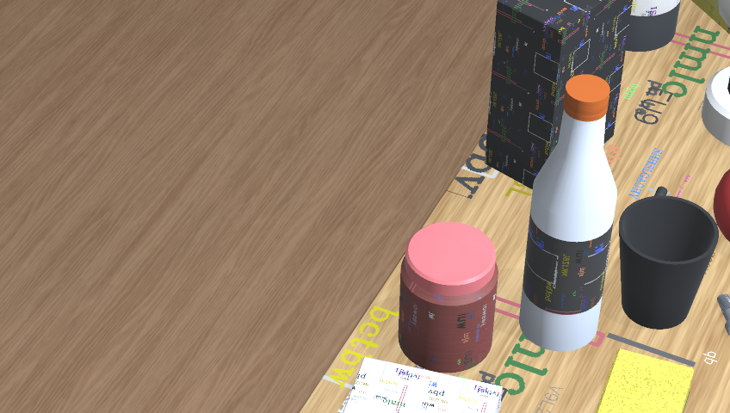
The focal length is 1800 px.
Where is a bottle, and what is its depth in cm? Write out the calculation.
Position in the image: (570, 225)
Endpoints: (530, 208), (613, 217)
Apparent size = √((613 − 530)² + (217 − 208)²) = 83 px
Actual size ≈ 5.9 cm
Depth = focal length × actual size / apparent size = 1800 × 5.9 / 83 = 128.0 cm
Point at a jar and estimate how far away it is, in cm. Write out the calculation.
Position in the image: (448, 297)
Endpoints: (445, 372), (451, 222)
Apparent size = √((451 − 445)² + (372 − 222)²) = 150 px
Actual size ≈ 11.2 cm
Depth = focal length × actual size / apparent size = 1800 × 11.2 / 150 = 134.4 cm
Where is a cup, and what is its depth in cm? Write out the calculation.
Position in the image: (669, 239)
Endpoints: (668, 196), (668, 328)
Apparent size = 328 − 196 = 132 px
Actual size ≈ 10.0 cm
Depth = focal length × actual size / apparent size = 1800 × 10.0 / 132 = 136.4 cm
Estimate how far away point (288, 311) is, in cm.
248.0
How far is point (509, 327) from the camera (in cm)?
137.1
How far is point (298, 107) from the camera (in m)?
2.80
